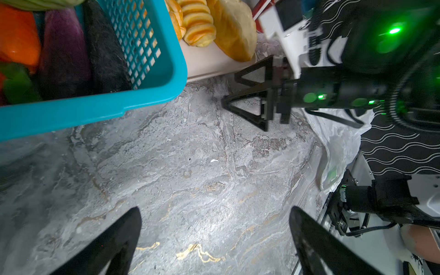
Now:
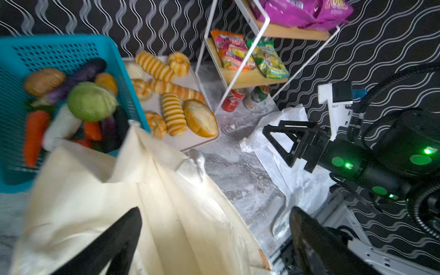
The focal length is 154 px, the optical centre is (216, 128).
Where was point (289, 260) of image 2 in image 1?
[337, 215]
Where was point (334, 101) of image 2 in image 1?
moved
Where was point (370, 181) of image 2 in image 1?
moved
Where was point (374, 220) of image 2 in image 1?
[392, 167]
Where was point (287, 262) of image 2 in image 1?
[335, 217]
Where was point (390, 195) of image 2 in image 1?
moved
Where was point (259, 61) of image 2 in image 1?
out of view
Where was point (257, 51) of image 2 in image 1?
out of view
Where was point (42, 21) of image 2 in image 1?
out of view
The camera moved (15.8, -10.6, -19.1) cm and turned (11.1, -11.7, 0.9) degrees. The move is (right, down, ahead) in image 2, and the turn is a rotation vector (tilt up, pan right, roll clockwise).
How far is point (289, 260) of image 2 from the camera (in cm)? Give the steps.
In image 1: (337, 215)
Lens distortion: small, but non-square pixels can throw off triangulation
Depth: about 46.3 cm
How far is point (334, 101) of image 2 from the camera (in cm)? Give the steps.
In image 1: it moved, so can't triangulate
Depth: about 25.2 cm
